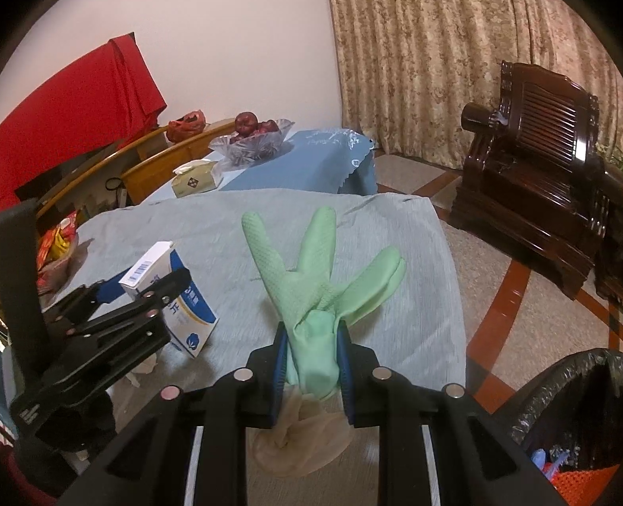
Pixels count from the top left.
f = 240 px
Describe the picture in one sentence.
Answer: A black two-jawed gripper holds up a pale green rubber glove over a cloth-covered table, with a second gripper near a white and blue box on the left and a dark wooden armchair and patterned curtain in the background.
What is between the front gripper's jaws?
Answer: A rubber glove
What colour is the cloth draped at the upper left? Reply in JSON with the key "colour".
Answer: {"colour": "red"}
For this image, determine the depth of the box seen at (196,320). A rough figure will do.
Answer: Somewhere near 0.21m.
